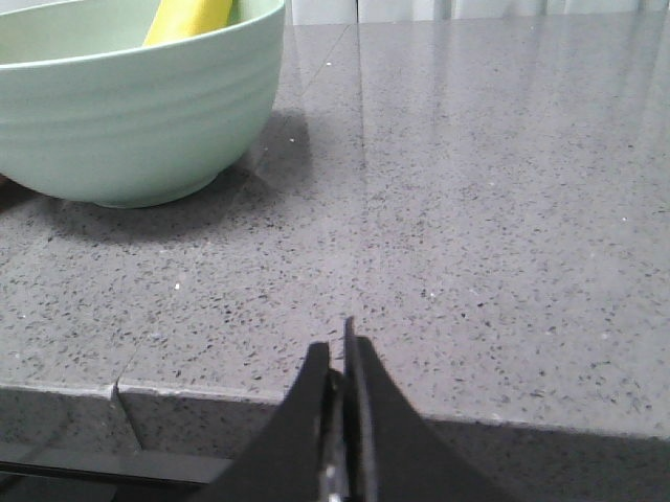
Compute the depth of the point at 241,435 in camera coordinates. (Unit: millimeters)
190
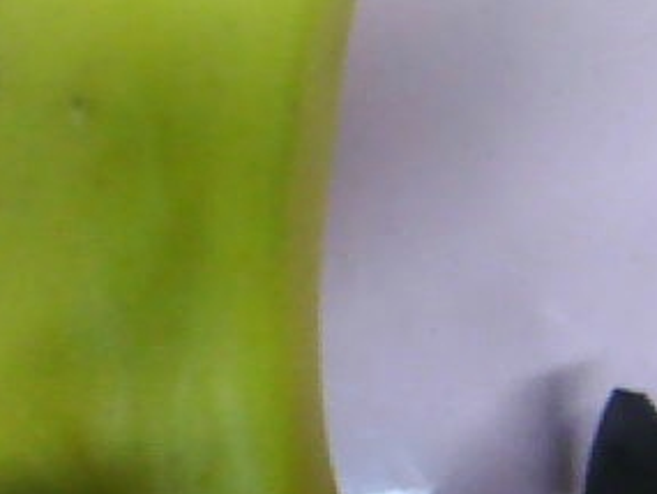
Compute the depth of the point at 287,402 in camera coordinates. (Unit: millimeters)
103
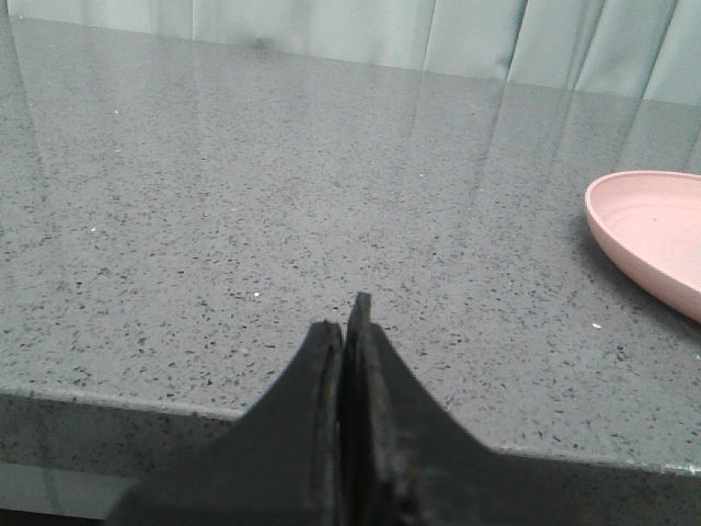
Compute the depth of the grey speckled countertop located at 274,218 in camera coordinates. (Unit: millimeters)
313
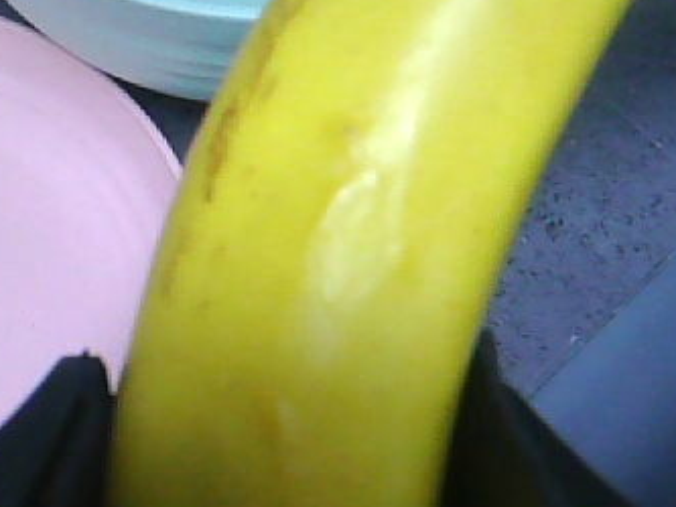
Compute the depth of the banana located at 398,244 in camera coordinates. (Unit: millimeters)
100
